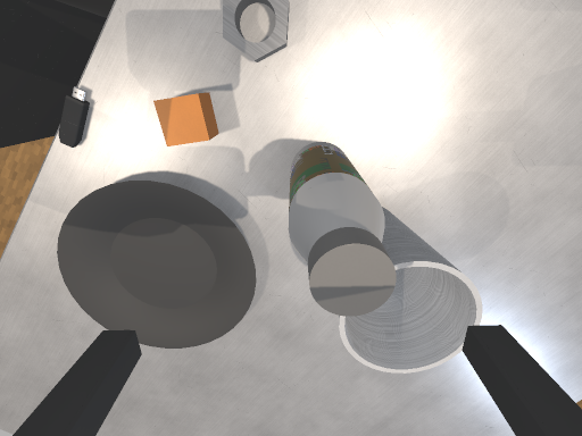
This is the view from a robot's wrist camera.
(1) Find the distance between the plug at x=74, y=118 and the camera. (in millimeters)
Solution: 223
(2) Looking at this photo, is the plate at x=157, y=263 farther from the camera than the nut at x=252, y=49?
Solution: yes
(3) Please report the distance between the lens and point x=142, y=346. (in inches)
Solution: 12.5
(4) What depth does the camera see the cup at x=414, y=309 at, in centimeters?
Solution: 21.2
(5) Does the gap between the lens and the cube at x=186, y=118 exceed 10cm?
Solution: yes
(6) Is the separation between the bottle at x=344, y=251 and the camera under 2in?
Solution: no
